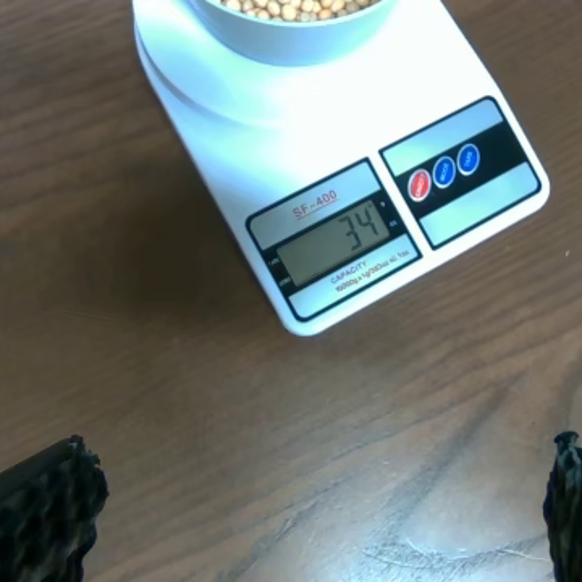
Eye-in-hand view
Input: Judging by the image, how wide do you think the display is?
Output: I'd estimate 0.020 metres.
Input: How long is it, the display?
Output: That's around 0.051 metres.
